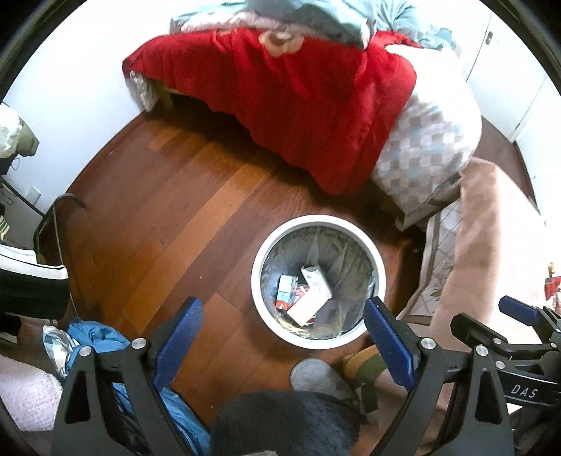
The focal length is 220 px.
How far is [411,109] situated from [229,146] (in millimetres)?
741

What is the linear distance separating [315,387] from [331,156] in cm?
63.1

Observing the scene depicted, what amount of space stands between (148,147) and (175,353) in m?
1.182

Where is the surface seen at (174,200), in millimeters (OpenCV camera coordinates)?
(-425, -146, 763)

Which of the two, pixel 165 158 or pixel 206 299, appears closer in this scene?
pixel 206 299

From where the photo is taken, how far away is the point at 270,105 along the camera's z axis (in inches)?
21.93

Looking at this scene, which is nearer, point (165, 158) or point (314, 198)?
point (314, 198)

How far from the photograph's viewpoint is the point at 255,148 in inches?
33.84

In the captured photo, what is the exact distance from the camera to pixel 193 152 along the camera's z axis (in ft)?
2.838

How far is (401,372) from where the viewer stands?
65 mm

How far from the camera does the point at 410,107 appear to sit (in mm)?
359

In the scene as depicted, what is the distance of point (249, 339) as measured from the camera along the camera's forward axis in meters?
0.573

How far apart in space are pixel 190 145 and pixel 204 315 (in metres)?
0.763

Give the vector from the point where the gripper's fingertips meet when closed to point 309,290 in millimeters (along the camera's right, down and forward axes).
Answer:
(69, 106, 425)

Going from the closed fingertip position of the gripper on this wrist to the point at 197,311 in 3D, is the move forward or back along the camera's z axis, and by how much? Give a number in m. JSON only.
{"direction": "back", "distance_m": 0.026}

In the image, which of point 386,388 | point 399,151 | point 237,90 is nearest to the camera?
point 386,388

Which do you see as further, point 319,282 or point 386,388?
point 319,282

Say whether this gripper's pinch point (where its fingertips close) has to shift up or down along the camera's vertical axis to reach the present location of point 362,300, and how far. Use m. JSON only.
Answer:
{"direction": "down", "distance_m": 0.089}

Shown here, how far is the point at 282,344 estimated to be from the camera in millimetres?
568

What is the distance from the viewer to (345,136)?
492 mm

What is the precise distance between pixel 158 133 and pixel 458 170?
131.4cm

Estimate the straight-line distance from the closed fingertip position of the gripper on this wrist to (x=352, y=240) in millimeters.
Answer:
322

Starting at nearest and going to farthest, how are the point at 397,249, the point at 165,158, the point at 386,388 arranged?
the point at 386,388, the point at 397,249, the point at 165,158

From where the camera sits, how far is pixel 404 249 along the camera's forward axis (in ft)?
2.234

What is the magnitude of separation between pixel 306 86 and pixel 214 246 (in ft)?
1.825

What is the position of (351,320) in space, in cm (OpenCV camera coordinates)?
(13.4, 16.2, 38.5)

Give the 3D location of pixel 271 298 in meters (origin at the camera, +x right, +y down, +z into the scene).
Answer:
(-0.028, 0.152, 0.524)
